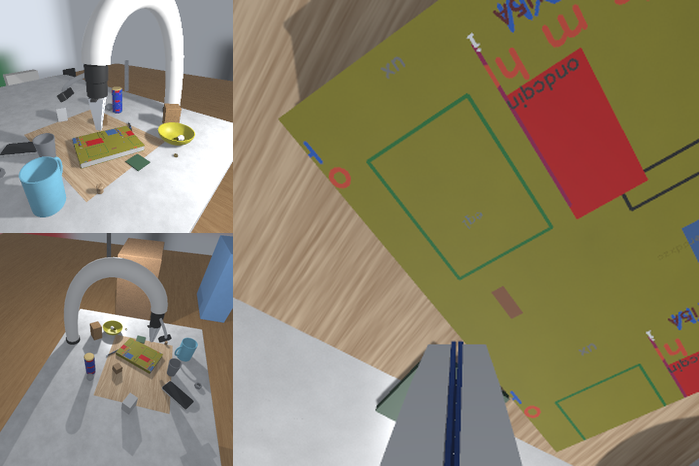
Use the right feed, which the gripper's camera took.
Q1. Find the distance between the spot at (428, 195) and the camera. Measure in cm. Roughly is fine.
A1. Its depth is about 21 centimeters.

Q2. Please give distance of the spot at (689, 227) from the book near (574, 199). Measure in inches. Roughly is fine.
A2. About 2 inches.

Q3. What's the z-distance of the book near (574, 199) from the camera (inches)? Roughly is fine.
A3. 8 inches, roughly.

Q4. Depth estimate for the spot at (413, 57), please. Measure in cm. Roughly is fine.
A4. About 18 centimeters.

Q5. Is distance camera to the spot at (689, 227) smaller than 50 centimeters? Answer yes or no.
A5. Yes.

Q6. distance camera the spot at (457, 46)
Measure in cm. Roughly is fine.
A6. It's about 18 centimeters away.

